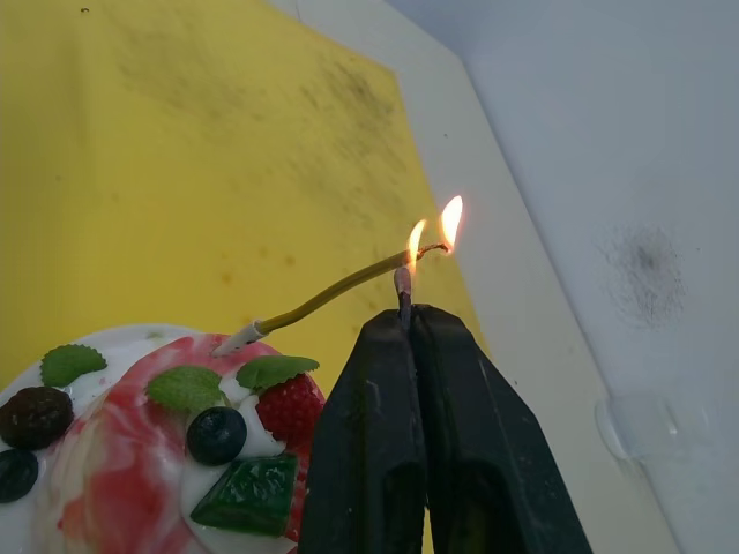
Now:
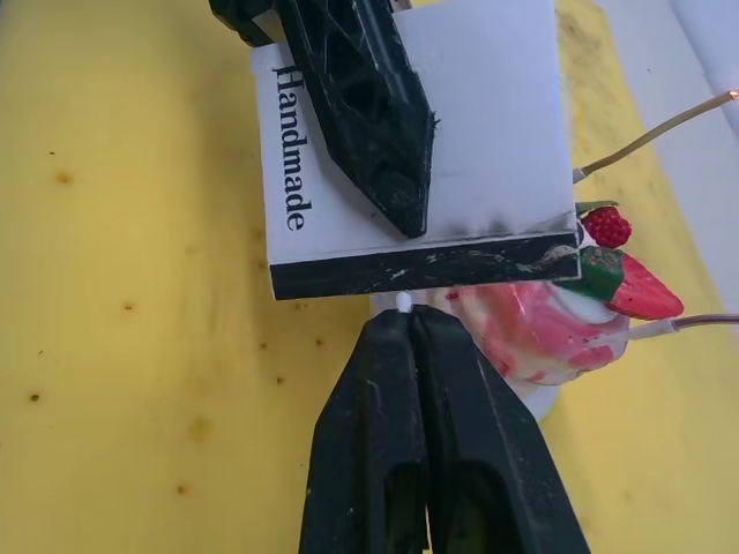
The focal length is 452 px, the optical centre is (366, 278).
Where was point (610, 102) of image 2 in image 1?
[398, 170]
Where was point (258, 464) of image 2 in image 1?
out of view
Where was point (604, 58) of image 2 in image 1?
[395, 123]
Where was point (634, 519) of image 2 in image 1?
out of view
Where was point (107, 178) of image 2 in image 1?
out of view
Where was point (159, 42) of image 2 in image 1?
out of view
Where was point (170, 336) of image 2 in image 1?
out of view
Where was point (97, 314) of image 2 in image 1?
out of view
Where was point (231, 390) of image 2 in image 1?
out of view
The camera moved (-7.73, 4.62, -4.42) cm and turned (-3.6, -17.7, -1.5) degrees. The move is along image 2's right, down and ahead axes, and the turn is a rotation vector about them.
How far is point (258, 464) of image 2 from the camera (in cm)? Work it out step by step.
Match in image 1: out of view, so can't triangulate
Depth by eye ≈ 16.5 cm
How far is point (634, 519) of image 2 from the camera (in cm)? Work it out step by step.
Match in image 1: out of view, so can't triangulate
Depth by eye ≈ 23.9 cm
